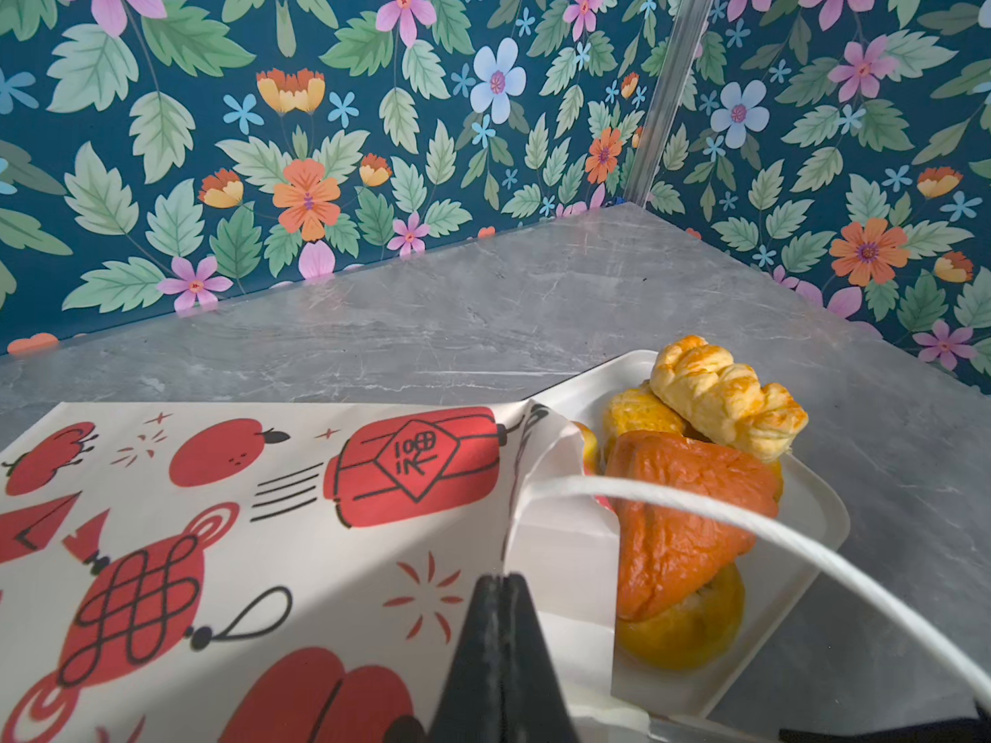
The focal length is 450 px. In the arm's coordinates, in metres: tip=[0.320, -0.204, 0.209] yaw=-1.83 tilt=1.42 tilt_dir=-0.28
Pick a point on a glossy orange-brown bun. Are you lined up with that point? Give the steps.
Glossy orange-brown bun: at (676, 548)
Going straight down, the gripper lands: below the image
Gap right in the image ≈ 0.109 m
Gap up in the image ≈ 0.089 m
Image right, in the arm's axes = (cos(yaw), sin(yaw)) = (cos(-1.83), sin(-1.83)) = (-0.256, -0.967)
Image up, in the arm's axes = (-sin(yaw), cos(yaw)) = (0.967, -0.256)
Move = gap right × image right + gap up × image up = 0.109 × (-0.256, -0.967) + 0.089 × (0.967, -0.256) = (0.058, -0.128) m
Goal = tip + move = (0.320, -0.204) + (0.058, -0.128) = (0.378, -0.332) m
Distance to move = √(0.058² + (-0.128)²) = 0.141 m
Lined up (within 0.02 m)? 0.141 ≥ 0.02, so no
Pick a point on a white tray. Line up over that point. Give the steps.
White tray: at (779, 576)
Going straight down, the gripper lands: below the image
Gap right in the image ≈ 0.222 m
Gap up in the image ≈ 0.120 m
Image right, in the arm's axes = (cos(yaw), sin(yaw)) = (cos(-1.83), sin(-1.83)) = (-0.256, -0.967)
Image up, in the arm's axes = (-sin(yaw), cos(yaw)) = (0.967, -0.256)
Move = gap right × image right + gap up × image up = 0.222 × (-0.256, -0.967) + 0.120 × (0.967, -0.256) = (0.059, -0.245) m
Goal = tip + move = (0.320, -0.204) + (0.059, -0.245) = (0.379, -0.449) m
Distance to move = √(0.059² + (-0.245)²) = 0.252 m
Lined up before moving (within 0.02 m)? 0.252 ≥ 0.02, so no
